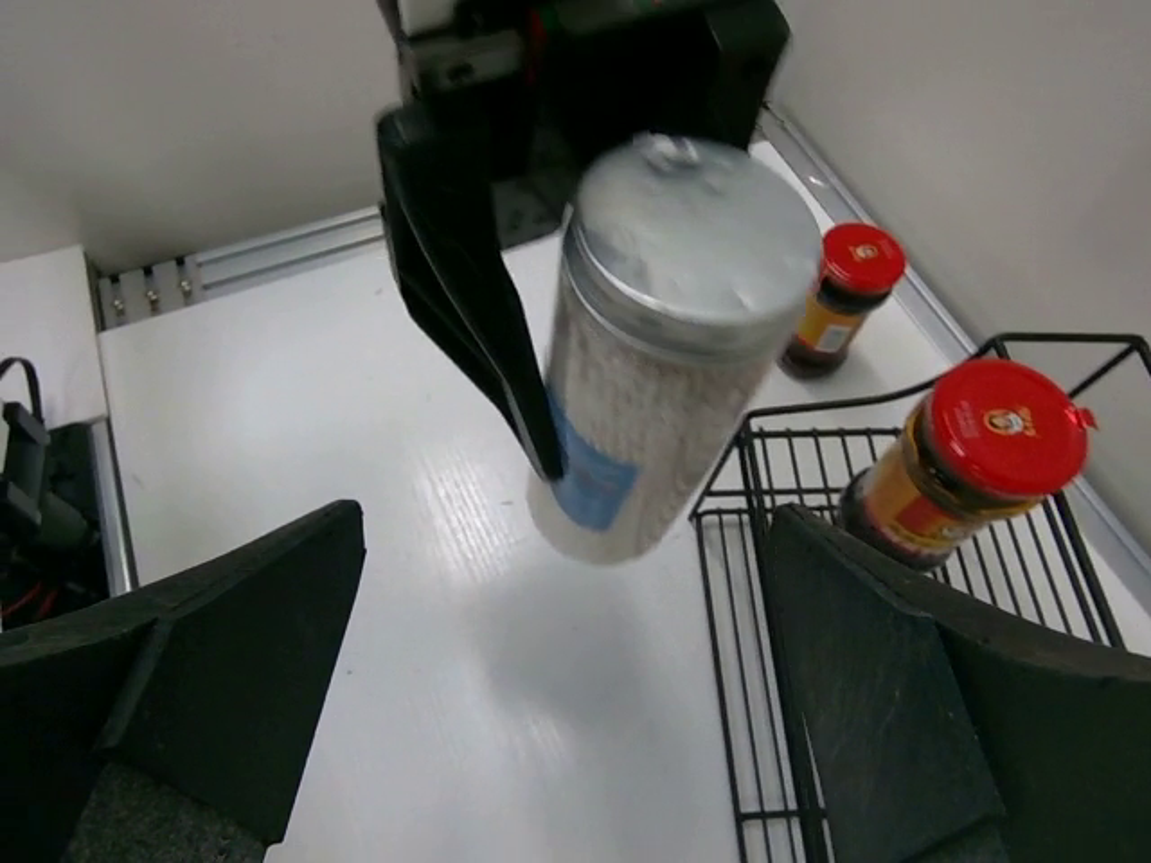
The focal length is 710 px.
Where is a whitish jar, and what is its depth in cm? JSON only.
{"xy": [689, 265], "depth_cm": 15.7}
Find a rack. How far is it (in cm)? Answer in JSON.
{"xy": [1026, 565], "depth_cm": 56.3}
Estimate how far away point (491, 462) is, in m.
0.575
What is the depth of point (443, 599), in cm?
51.9
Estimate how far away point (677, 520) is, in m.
0.562
